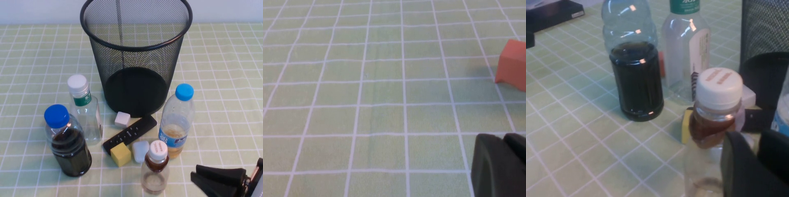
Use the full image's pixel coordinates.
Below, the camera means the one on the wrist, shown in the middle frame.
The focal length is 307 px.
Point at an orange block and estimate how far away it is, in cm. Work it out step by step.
Location: (519, 65)
Opposite edges: (512, 85), (525, 42)
Apparent size = sqrt((525 - 512)**2 + (85 - 42)**2) = 45 px
Actual size ~ 4.7 cm
Distance = focal length * actual size / apparent size = 307 * 4.7 / 45 = 32.1 cm
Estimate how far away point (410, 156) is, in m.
0.275
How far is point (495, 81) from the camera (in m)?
0.338
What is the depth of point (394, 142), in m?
0.287
